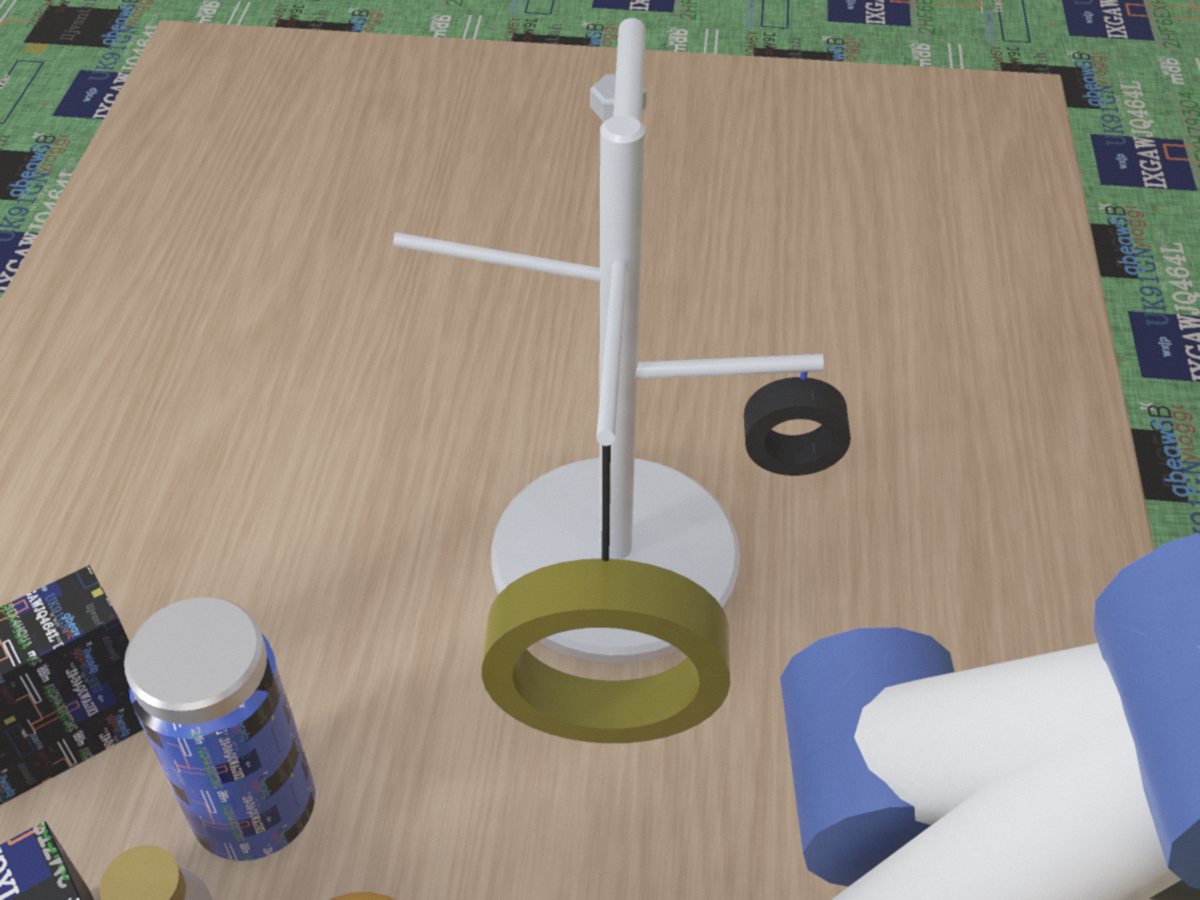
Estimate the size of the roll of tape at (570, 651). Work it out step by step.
True span ≈ 9.7 cm
Edge pixels: (484, 651), (729, 651)
Span in pixels = 729 - 484 = 245 px
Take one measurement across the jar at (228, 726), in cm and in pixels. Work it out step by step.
True span ≈ 5.8 cm
Edge pixels: (154, 751), (289, 706)
Span in pixels = sqrt((289 - 154)^2 + (751 - 706)^2) = 142 px
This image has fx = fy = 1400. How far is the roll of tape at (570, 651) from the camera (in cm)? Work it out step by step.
Depth = focal length * true span / span in pixels = 1400 * 9.7 / 245 = 55.4 cm
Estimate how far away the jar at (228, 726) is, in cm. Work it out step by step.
Depth = focal length * true span / span in pixels = 1400 * 5.8 / 142 = 57.2 cm
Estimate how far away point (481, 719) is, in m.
0.71
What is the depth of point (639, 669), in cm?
73.1
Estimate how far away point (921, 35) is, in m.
2.31
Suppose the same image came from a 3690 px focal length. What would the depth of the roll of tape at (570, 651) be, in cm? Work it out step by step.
Depth = focal length * true span / span in pixels = 3690 * 9.7 / 245 = 146.1 cm
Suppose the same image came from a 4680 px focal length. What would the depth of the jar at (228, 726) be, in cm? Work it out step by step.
Depth = focal length * true span / span in pixels = 4680 * 5.8 / 142 = 191.2 cm
